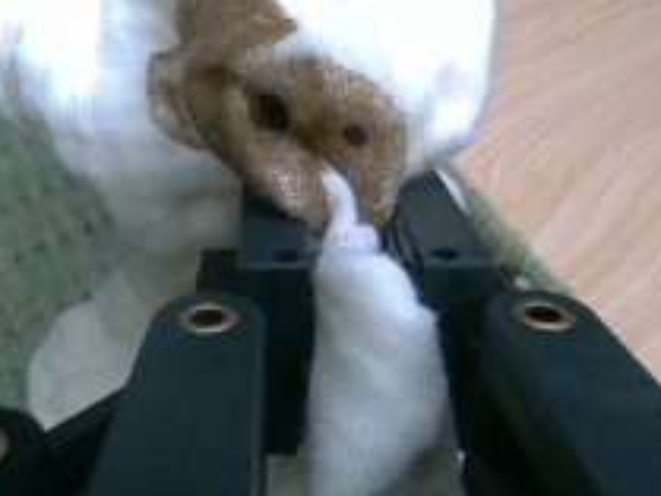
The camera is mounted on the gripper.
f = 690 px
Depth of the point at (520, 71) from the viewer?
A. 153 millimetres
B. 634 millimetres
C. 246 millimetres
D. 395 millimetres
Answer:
D
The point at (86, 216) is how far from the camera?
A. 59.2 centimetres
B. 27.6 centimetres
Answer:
B
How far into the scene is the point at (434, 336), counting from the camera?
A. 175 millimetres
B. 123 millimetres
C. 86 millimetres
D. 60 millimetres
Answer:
C
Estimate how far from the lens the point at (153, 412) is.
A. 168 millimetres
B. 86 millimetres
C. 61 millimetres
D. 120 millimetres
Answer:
C
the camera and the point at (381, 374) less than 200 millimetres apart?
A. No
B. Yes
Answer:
B
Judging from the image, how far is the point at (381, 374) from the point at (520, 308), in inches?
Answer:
0.7 inches.
